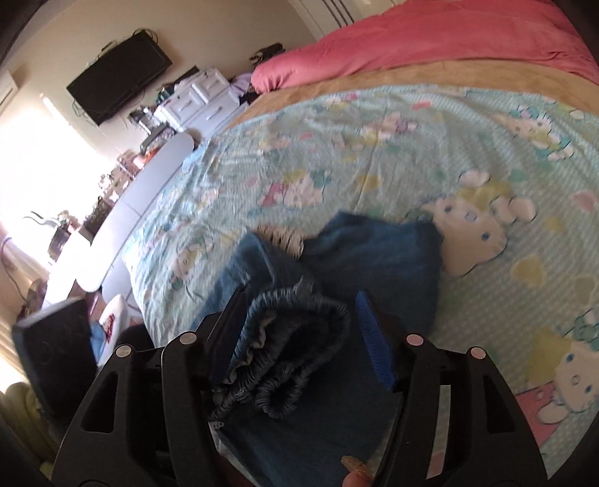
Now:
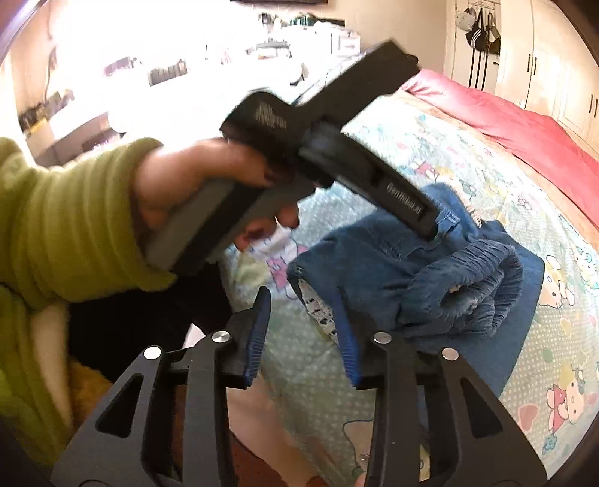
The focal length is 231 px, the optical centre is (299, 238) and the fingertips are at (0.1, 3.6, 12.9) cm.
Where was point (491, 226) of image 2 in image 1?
[321, 237]
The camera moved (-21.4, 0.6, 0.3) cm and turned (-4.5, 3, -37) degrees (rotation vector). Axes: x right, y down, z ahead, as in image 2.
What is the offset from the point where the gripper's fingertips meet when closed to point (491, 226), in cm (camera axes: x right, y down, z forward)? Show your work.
In image 1: (321, 237)
Lens distortion: too large to triangulate
Estimated depth ≈ 20.1 cm
Right of the camera ≈ 22.6 cm
Down from the camera ≈ -1.4 cm
Offset = (right, down, depth) - fingertips = (22.6, -1.4, 20.1) - (0.1, 3.6, 12.9) = (22.5, -5.0, 7.2) cm
Between the fingers? no
